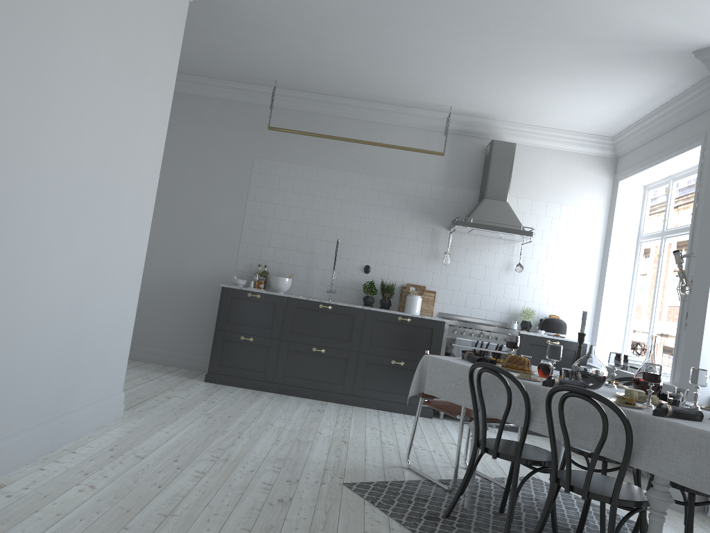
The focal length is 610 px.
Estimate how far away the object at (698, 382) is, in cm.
322.9
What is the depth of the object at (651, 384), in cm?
295.4
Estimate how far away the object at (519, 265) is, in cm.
695.7
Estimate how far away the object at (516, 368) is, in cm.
383.5
